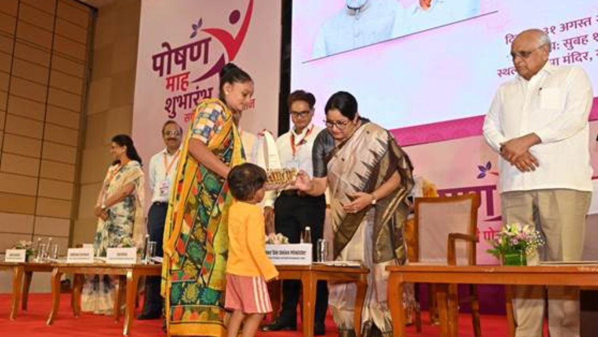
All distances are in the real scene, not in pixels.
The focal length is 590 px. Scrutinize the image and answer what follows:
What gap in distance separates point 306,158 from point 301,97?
355 mm

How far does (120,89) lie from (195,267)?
6.18 meters

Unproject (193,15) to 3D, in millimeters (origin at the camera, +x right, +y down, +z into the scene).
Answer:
(-1181, -1715, 6586)

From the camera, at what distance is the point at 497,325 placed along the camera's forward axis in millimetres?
3564

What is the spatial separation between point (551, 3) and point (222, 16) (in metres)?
3.54

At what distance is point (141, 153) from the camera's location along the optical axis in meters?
6.75

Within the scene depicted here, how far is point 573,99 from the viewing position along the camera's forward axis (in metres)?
2.36

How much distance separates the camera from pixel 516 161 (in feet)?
7.68

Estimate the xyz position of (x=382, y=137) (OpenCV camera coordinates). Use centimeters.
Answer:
(38, -14, 267)

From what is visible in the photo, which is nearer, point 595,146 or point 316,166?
point 316,166

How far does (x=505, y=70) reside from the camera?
383 cm

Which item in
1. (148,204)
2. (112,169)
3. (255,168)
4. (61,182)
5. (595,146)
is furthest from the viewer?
(61,182)

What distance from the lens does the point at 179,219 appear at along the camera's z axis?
241 cm

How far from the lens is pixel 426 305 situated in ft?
15.0

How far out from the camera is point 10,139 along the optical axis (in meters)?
7.63

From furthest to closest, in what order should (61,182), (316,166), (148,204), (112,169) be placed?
(61,182) > (148,204) > (112,169) > (316,166)

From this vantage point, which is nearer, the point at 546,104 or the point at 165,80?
the point at 546,104

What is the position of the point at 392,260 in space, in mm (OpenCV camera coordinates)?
(411, 403, 2594)

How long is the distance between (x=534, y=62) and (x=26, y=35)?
7.30m

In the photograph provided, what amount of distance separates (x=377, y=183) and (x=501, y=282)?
0.88 meters

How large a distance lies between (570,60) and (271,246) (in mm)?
2262

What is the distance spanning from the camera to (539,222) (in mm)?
2369

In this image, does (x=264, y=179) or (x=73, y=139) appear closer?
(x=264, y=179)
